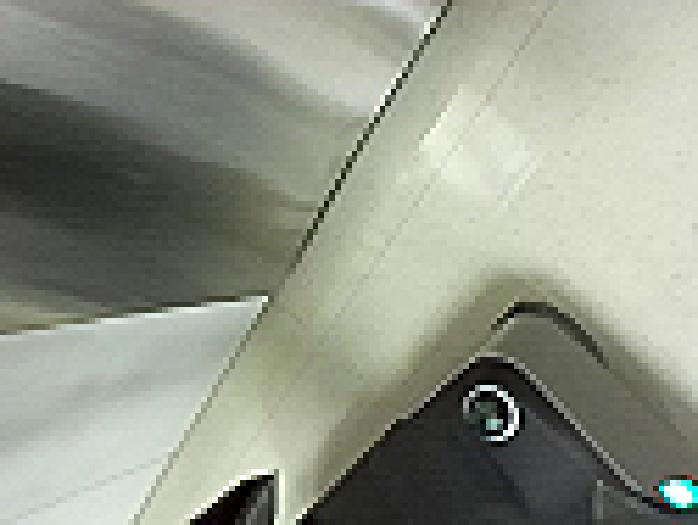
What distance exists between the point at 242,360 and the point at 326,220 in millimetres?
371

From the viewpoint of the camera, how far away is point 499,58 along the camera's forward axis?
0.743 m

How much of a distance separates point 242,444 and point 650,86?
0.985m

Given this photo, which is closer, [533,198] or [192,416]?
[533,198]

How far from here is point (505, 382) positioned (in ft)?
1.559

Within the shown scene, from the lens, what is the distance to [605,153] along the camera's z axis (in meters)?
0.678

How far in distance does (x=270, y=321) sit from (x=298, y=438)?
23.9 cm

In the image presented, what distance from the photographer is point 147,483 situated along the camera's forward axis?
1.169 m

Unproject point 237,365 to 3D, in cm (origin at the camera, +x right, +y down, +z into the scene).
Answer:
(-24.0, 22.3, 109.2)

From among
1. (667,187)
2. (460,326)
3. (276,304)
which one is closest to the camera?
(667,187)

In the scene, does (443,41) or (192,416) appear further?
(192,416)

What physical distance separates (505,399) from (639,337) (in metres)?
0.295

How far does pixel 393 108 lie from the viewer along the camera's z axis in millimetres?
841

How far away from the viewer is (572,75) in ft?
2.278

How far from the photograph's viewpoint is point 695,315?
62.1cm

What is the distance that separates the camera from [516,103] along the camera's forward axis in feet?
2.407

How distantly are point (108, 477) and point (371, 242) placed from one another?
711 millimetres

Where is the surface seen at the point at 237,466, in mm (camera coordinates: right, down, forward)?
(-244, 448, 1110)

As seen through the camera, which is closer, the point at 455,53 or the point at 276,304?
the point at 455,53

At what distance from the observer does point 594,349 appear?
0.670 m

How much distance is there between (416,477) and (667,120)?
54.3 cm

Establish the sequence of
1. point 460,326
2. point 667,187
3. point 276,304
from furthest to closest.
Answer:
point 276,304, point 460,326, point 667,187

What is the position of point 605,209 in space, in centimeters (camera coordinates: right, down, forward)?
(34.8, -7.2, 67.8)
